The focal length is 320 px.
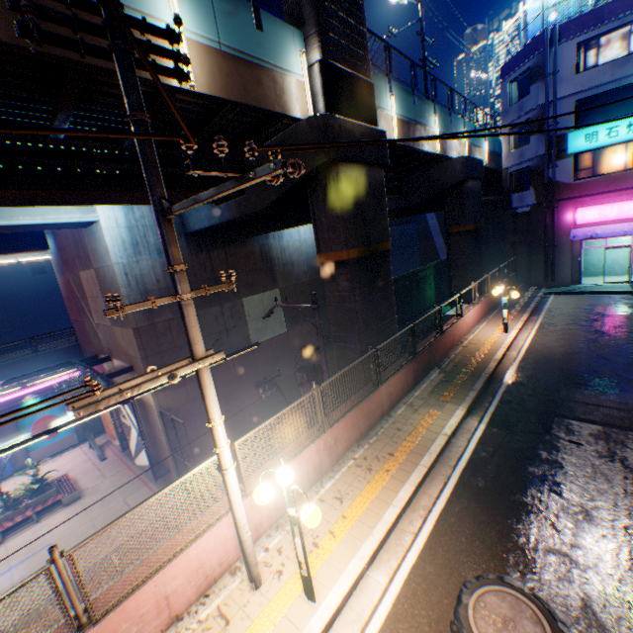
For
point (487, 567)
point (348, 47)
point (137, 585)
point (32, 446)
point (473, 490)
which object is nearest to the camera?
point (137, 585)

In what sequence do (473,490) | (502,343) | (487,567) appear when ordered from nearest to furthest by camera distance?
1. (487,567)
2. (473,490)
3. (502,343)

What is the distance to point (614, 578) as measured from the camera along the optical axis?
4.89 m

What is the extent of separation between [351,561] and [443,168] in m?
21.4

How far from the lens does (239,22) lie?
321 inches

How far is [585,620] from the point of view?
4.45m

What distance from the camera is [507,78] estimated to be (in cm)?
2241

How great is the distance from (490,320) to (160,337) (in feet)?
56.2

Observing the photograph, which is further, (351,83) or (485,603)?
(351,83)

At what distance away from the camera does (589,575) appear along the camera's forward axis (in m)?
4.98

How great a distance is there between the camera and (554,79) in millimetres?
19203

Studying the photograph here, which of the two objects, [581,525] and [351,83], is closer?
[581,525]

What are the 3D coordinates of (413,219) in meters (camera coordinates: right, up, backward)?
(18.92, 18.92, -61.47)

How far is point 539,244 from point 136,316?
25.6m

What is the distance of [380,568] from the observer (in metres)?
5.57

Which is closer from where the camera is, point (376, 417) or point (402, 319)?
point (376, 417)

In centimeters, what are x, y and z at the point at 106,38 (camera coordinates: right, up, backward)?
(-247, 327, -372)

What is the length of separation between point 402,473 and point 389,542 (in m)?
1.65

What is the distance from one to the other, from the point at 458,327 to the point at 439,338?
2.32m

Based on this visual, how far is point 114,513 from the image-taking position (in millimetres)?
15898

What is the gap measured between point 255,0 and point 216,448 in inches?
439

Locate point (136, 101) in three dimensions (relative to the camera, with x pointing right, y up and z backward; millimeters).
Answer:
(-2119, 2540, -3736)

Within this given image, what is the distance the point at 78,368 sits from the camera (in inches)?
679
